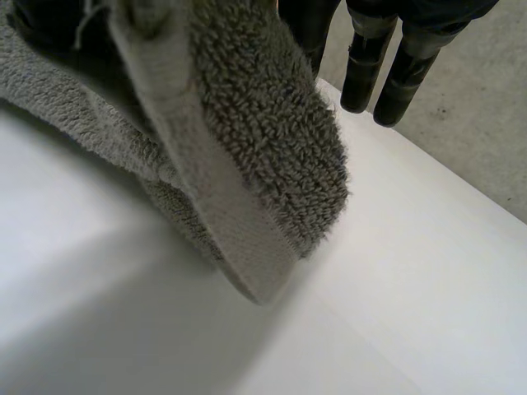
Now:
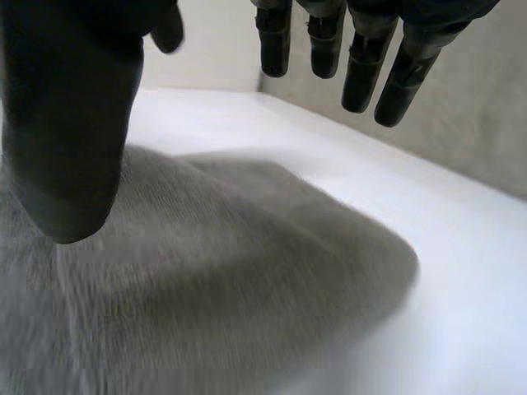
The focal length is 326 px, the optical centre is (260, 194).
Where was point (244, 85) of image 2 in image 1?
out of view
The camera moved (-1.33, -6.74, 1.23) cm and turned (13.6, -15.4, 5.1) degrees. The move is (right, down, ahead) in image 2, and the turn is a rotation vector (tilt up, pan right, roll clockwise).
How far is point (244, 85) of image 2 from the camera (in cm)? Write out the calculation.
Match in image 1: out of view, so can't triangulate
Depth ≈ 93.0 cm
